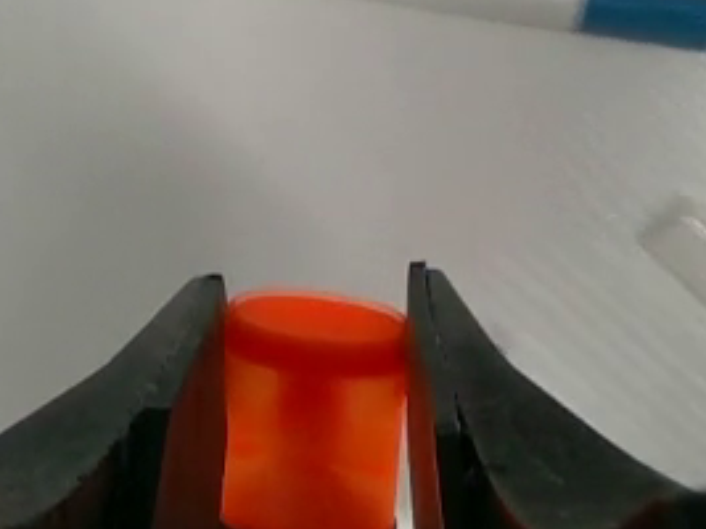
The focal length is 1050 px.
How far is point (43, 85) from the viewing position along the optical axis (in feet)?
0.791

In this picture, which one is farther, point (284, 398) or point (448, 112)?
point (448, 112)

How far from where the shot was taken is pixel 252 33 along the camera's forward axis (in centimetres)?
23.2

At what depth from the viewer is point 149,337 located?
4.63 inches

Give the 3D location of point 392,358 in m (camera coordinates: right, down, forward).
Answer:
(0.006, 0.013, 0.149)

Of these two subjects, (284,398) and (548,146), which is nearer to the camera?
(284,398)

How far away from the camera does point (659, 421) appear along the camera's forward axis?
23.3 cm

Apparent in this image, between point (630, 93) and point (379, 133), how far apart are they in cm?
5.5

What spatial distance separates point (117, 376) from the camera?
105 millimetres

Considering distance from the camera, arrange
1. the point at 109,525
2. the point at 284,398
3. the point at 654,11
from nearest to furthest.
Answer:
the point at 109,525
the point at 284,398
the point at 654,11

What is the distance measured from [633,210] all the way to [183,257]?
10.2 cm

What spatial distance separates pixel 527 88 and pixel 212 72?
71mm

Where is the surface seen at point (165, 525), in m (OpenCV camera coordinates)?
(-0.016, 0.022, 0.090)

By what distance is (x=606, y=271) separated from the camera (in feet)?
0.752

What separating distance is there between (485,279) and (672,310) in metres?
0.041

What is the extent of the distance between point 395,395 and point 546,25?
0.103 m

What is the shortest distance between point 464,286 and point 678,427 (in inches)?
2.19

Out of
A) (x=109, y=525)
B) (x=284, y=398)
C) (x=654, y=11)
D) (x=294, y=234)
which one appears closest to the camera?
(x=109, y=525)

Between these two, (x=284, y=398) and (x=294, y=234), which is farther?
(x=294, y=234)

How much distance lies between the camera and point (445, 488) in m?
0.081

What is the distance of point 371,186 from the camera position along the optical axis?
0.234 meters

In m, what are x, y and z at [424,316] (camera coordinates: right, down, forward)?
(0.008, 0.006, 0.123)

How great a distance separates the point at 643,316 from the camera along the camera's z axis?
0.753 ft
